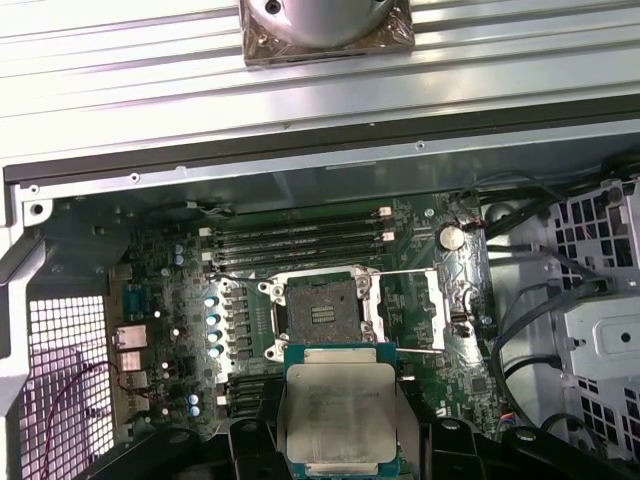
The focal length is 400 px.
Point (57, 313) or the cpu seen at (340, 412), farther from camera? Answer in JSON. Answer: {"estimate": "point (57, 313)"}
Tell me how far it is between the cpu seen at (340, 412) and point (487, 156). Measure in metres. Answer in JSON. Answer: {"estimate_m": 0.152}
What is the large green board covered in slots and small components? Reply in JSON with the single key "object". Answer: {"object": "motherboard"}
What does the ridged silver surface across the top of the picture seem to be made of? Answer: Shiny metal
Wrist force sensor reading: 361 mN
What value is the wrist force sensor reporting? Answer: The wrist force sensor reads 361 mN.
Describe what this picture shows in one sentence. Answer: A black gripper holds a silver-topped CPU over a green motherboard with an open socket inside a metal computer case.
